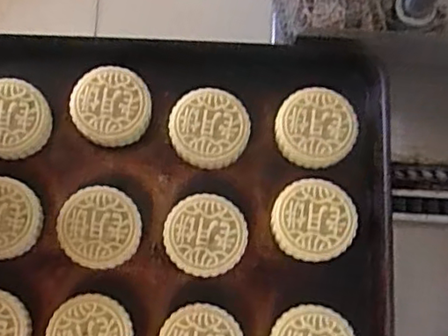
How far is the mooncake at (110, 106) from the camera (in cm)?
54.1
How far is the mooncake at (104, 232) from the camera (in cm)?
52.1
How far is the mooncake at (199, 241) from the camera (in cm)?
52.0
